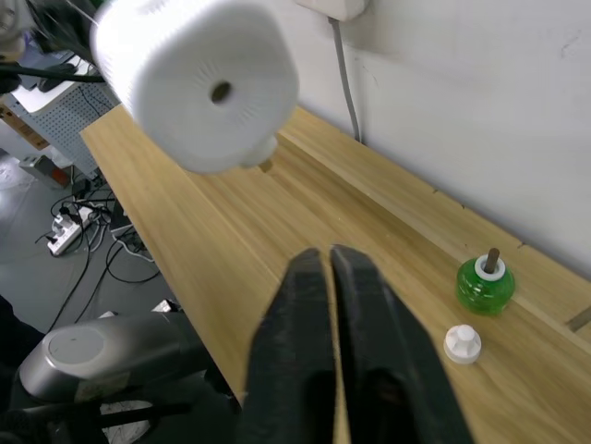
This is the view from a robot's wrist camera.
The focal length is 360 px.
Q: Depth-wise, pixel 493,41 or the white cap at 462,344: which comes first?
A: pixel 493,41
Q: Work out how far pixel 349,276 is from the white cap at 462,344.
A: 24.3 centimeters
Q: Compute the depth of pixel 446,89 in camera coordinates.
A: 29.5 centimeters
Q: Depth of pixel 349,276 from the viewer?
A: 7.6 centimeters
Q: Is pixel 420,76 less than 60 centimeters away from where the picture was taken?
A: yes
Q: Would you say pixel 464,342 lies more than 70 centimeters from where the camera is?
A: no
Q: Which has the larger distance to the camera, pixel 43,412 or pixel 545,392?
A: pixel 43,412
